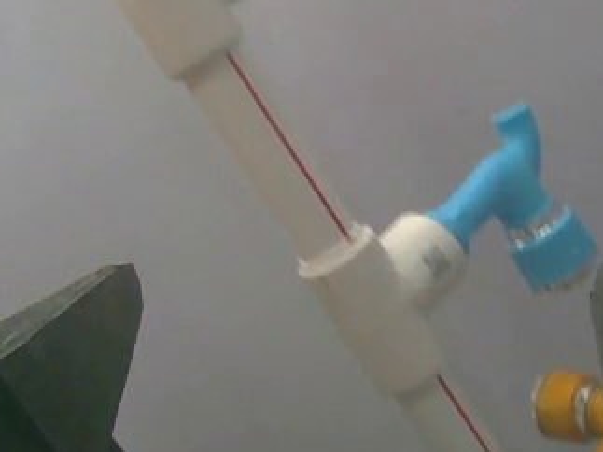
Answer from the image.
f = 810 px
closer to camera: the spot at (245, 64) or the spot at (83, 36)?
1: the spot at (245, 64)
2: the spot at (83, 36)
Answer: 1
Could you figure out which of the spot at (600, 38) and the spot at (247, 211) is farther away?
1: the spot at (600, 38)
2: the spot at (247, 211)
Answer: 2
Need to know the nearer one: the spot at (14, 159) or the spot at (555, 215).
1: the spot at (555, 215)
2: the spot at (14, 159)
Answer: 1
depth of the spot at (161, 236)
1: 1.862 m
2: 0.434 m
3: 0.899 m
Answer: 3
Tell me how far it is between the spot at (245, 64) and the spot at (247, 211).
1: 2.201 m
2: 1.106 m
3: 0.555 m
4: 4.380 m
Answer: 3
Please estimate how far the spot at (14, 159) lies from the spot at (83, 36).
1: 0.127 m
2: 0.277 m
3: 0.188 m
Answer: 3
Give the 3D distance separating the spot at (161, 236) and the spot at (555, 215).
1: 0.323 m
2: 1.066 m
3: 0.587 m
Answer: 3
